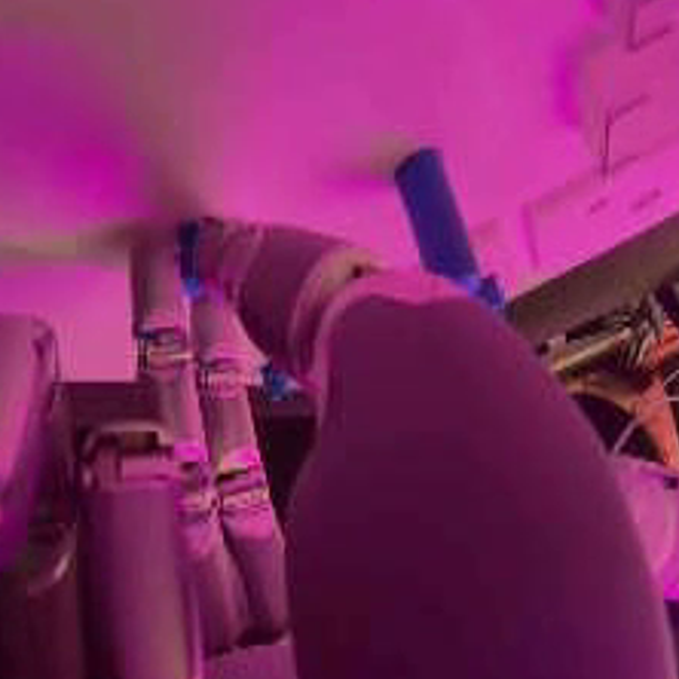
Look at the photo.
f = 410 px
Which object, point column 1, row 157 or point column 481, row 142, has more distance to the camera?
point column 481, row 142
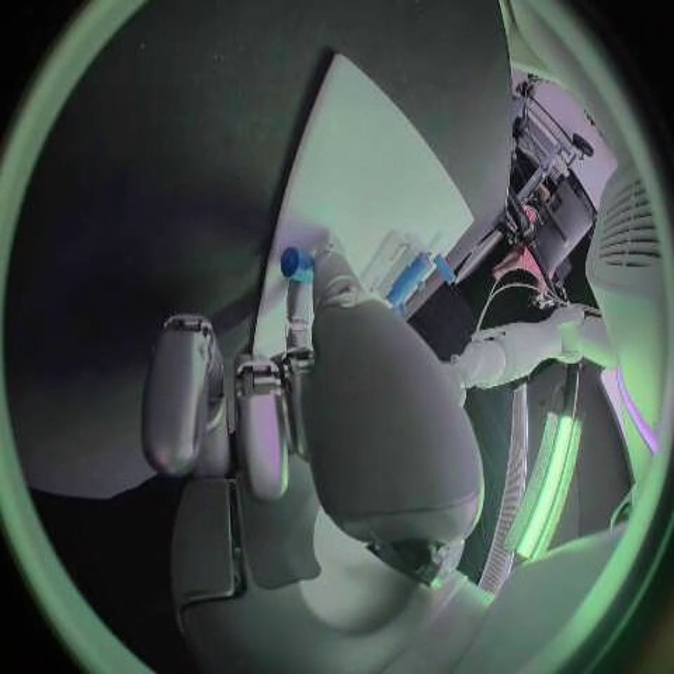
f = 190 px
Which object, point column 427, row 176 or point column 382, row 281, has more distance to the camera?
point column 382, row 281
